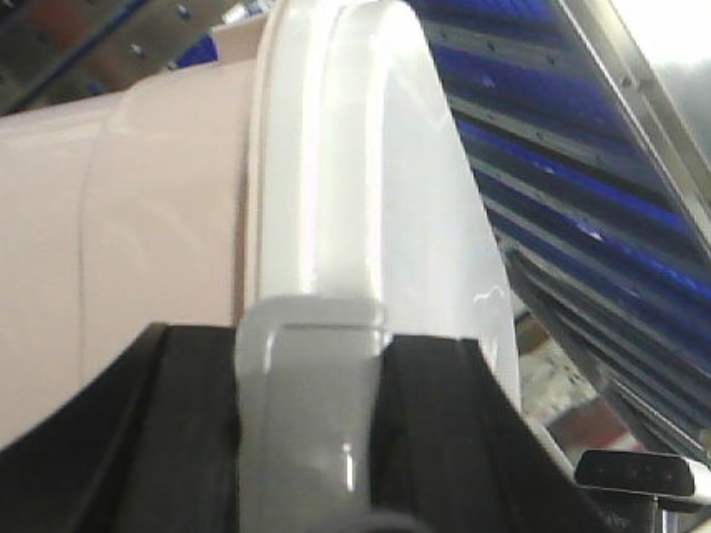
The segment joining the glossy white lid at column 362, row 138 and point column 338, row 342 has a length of four centimetres.
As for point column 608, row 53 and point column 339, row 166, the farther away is point column 608, row 53.
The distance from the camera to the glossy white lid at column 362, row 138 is thirteen centimetres.
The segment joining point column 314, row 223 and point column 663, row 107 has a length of sixty centimetres.
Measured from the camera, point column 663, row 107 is sixty-six centimetres away.
